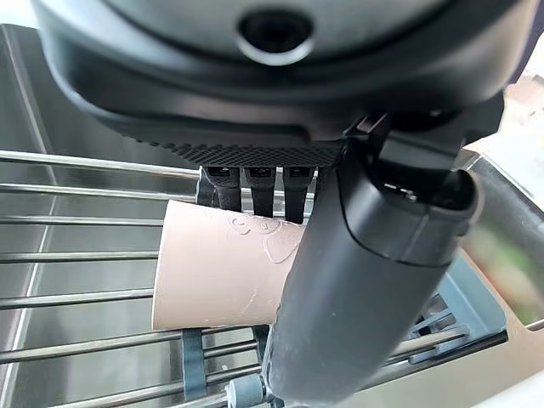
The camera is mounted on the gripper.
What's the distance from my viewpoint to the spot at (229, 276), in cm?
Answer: 12
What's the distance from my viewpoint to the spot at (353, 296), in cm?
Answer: 7
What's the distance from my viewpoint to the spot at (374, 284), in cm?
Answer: 7
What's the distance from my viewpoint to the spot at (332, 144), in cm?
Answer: 7
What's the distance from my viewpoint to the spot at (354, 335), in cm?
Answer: 8
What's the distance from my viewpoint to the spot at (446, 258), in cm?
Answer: 6
